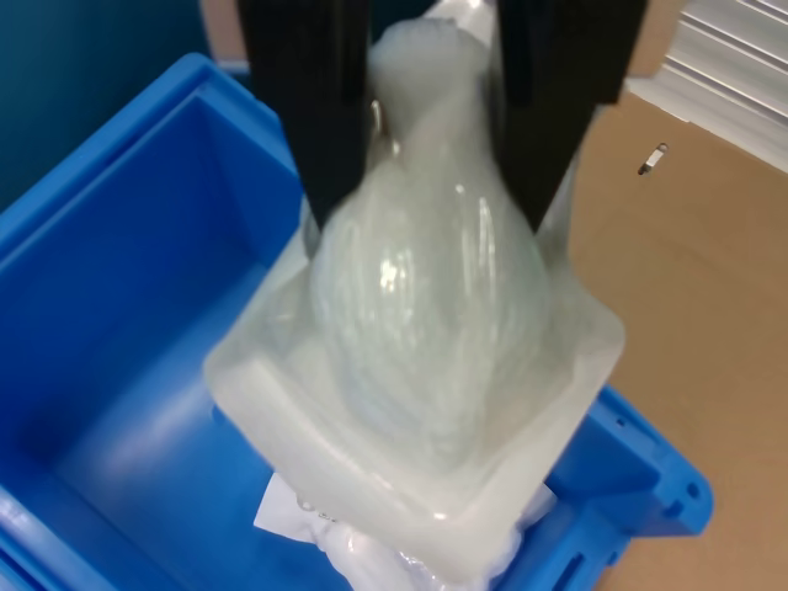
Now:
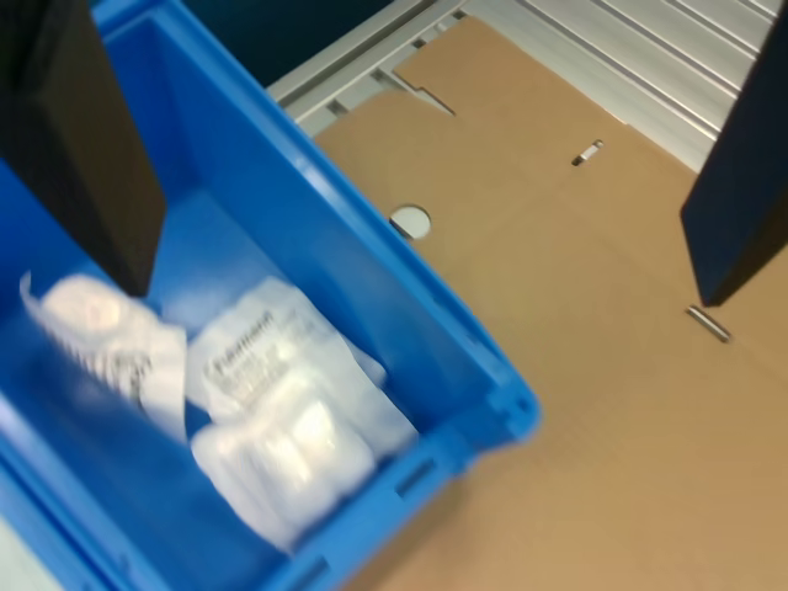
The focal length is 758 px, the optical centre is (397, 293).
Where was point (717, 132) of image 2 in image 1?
[787, 117]
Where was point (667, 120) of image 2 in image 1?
[732, 111]
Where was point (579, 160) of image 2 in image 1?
[645, 168]
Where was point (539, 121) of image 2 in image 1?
[595, 132]
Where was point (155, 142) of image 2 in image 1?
[202, 228]
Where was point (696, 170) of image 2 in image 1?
[774, 163]
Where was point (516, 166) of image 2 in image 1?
[580, 186]
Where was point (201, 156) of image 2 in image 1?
[253, 236]
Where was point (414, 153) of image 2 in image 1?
hidden
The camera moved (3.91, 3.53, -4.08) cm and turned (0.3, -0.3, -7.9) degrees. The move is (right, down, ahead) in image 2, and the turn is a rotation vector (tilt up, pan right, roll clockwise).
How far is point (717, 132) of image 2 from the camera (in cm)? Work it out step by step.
Match in image 1: (787, 117)
Lens distortion: small
Without the rotation = (787, 117) rotated by (-0.3, 0.3, 7.9) degrees = (812, 176)
Disparity in x = 812 − 717 = 95 px
Pixels from centre = 812 − 397 = 415 px
Depth = (focal length × move right − pixels from centre × move ahead) / disparity = (758 × 3.91 − 415 × (-4.08)) / 95 = (2963.78 − (-1693.2)) / 95 = 4656.98 / 95 = 49.0 cm
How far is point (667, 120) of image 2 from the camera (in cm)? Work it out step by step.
Match in image 1: (732, 111)
Lens distortion: small
Without the rotation = (732, 111) rotated by (-0.3, 0.3, 7.9) degrees = (758, 163)
Disparity in x = 758 − 667 = 91 px
Pixels from centre = 758 − 397 = 361 px
Depth = (focal length × move right − pixels from centre × move ahead) / disparity = (758 × 3.91 − 361 × (-4.08)) / 91 = (2963.78 − (-1472.88)) / 91 = 4436.66 / 91 = 48.8 cm
